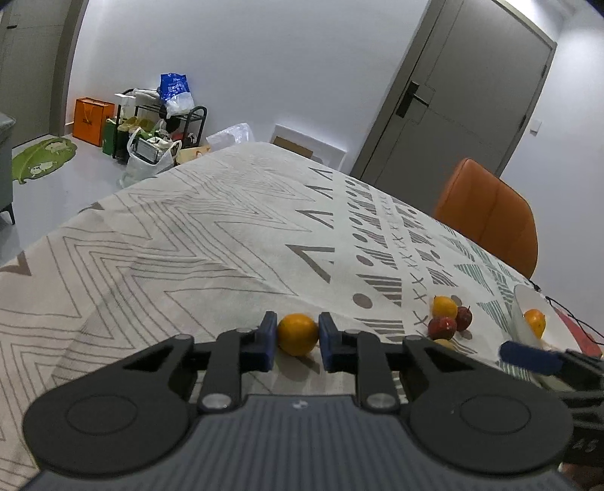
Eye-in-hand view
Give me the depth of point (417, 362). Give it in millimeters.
Approximately 78 millimeters.
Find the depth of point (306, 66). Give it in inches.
Approximately 54.7 inches.
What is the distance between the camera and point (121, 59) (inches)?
Approximately 56.5 inches.
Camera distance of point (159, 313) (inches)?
Approximately 5.7 inches.
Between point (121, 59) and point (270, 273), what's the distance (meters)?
Approximately 2.357 meters.
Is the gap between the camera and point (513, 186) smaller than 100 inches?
Yes.
